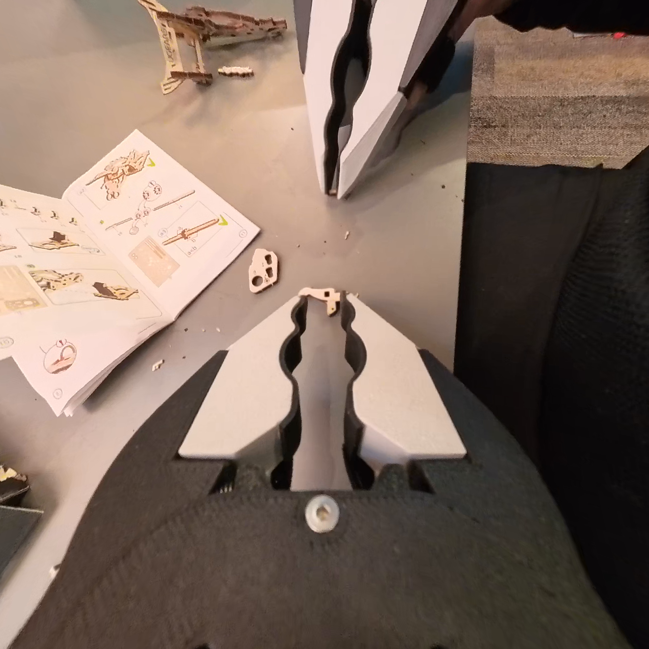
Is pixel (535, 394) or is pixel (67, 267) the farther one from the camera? Pixel (67, 267).
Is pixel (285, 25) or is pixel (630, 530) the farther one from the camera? Pixel (285, 25).
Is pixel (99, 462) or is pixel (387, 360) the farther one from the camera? Pixel (99, 462).
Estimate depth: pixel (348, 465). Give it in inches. 6.0 in.
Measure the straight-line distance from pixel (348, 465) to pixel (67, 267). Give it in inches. 8.4 in.
